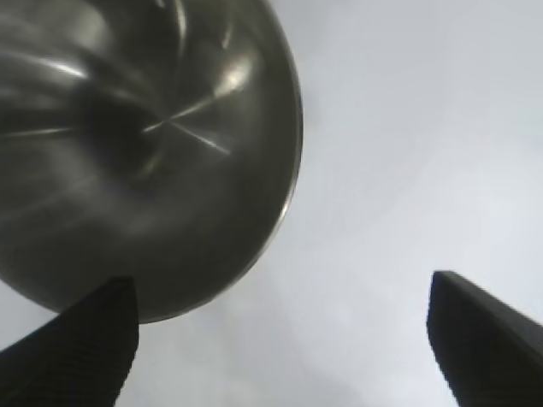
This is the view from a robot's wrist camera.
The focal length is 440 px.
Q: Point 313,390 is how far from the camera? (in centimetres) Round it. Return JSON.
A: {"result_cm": 32}
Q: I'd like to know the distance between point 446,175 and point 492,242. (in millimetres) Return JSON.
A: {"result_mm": 53}
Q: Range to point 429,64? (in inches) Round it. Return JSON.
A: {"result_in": 11}
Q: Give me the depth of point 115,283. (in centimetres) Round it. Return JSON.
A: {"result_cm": 11}
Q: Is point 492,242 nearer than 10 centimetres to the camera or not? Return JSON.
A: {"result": false}
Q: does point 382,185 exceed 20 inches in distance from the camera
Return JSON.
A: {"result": false}
